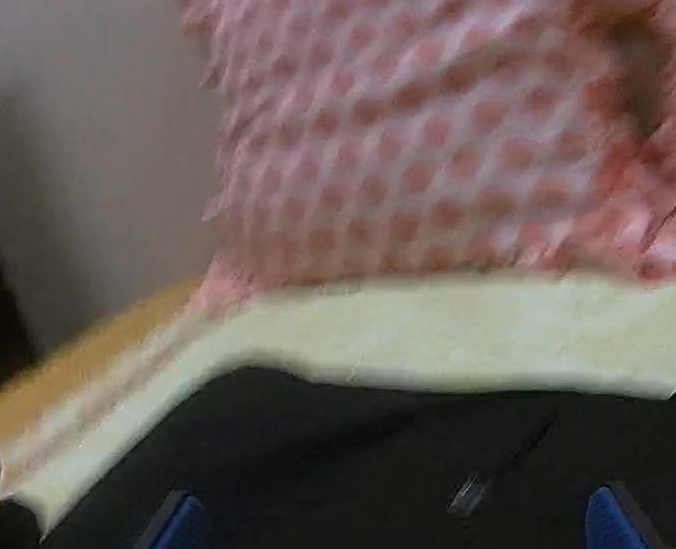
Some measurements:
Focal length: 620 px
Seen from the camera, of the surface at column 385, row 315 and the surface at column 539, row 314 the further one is the surface at column 385, row 315.
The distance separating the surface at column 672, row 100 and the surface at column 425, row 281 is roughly 0.27 m.
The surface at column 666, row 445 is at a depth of 0.21 m.
